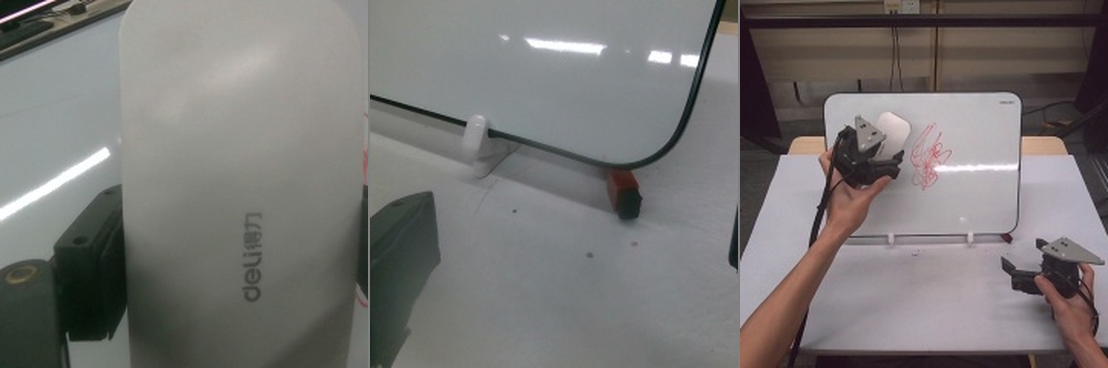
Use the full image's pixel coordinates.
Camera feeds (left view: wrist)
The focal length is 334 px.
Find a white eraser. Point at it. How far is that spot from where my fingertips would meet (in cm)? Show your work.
Where the fingertips would meet: pixel (235, 206), depth ≈ 11.4 cm
White eraser: pixel (242, 184), depth ≈ 7.9 cm
Forward = object depth - fingertip depth = 7.9 - 11.4 = -3.5 cm
Right of the fingertips ≈ -0.1 cm
Down from the fingertips ≈ -0.7 cm
Straight-line distance = sqrt(forward^2 + right^2 + down^2) = sqrt((-3.5)^2 + (-0.1)^2 + (-0.7)^2) = 3.6 cm
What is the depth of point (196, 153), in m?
0.077
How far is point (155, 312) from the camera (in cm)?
8.4
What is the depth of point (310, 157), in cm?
8.1
